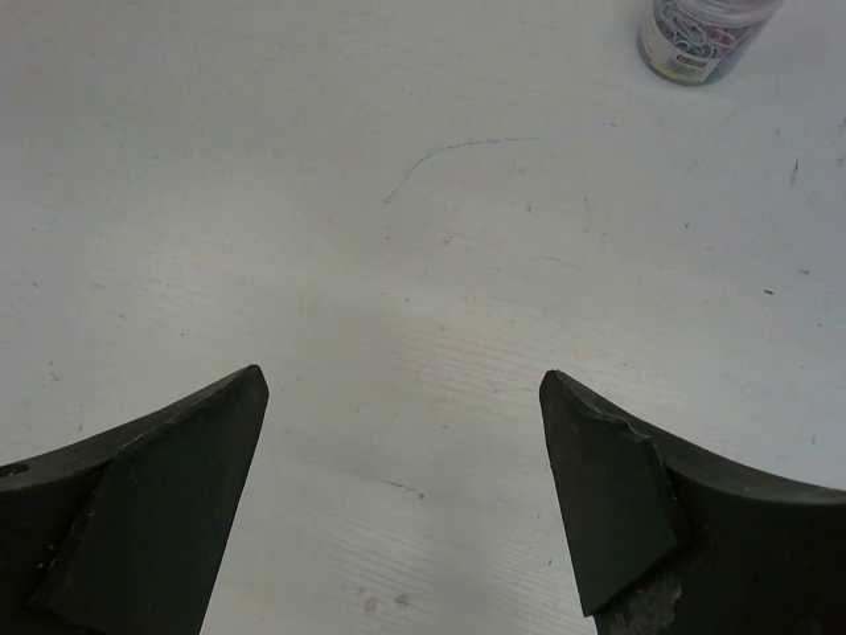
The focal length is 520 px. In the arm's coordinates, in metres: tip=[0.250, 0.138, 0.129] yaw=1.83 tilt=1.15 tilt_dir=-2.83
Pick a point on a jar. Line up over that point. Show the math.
Jar: at (692, 40)
Spot straight below the gripper: (432, 415)
Offset right in the picture ≈ 0.133 m
Offset up in the picture ≈ 0.184 m
Picture right, in the arm's axes = (cos(yaw), sin(yaw)) = (cos(1.83), sin(1.83)) = (-0.256, 0.967)
Picture up, in the arm's axes = (-sin(yaw), cos(yaw)) = (-0.967, -0.256)
Move = offset right × picture right + offset up × picture up = 0.133 × (-0.256, 0.967) + 0.184 × (-0.967, -0.256) = (-0.212, 0.082) m
Target = tip + move = (0.250, 0.138) + (-0.212, 0.082) = (0.038, 0.220) m
Distance to move = √((-0.212)² + 0.082²) = 0.227 m
Lined up before moving (within 0.02 m)? 0.227 ≥ 0.02, so no
